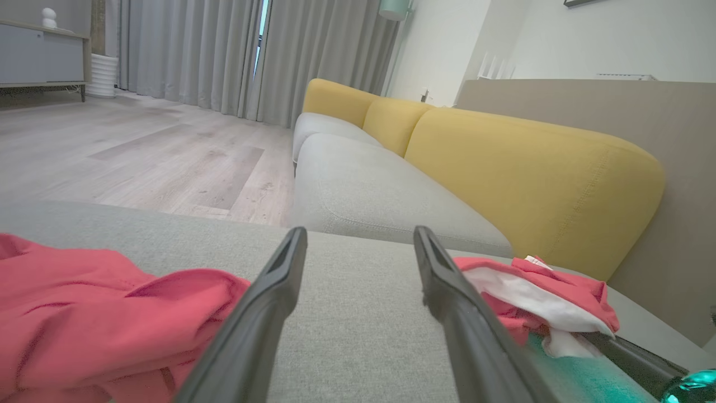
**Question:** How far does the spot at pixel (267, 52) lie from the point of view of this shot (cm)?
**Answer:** 303.1

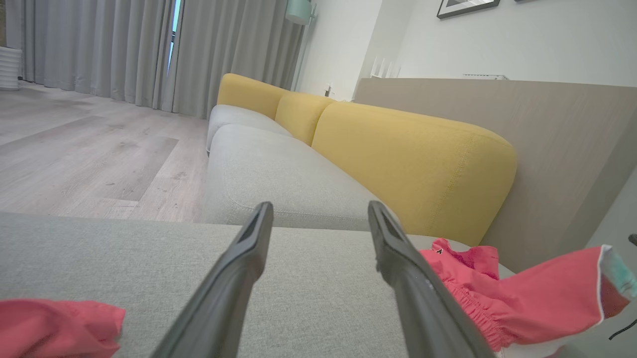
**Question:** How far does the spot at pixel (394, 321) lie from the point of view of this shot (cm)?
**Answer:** 27.0

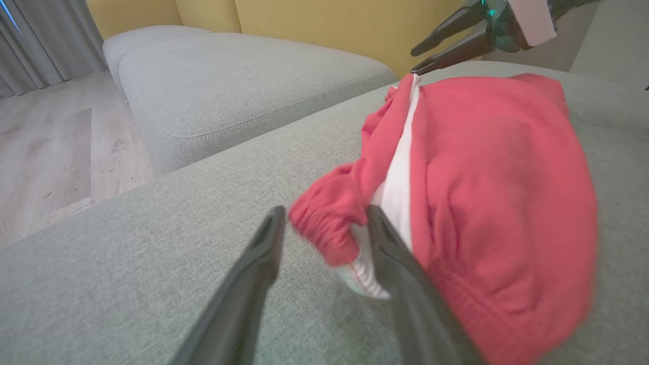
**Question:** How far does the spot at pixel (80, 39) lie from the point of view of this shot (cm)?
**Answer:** 220.4

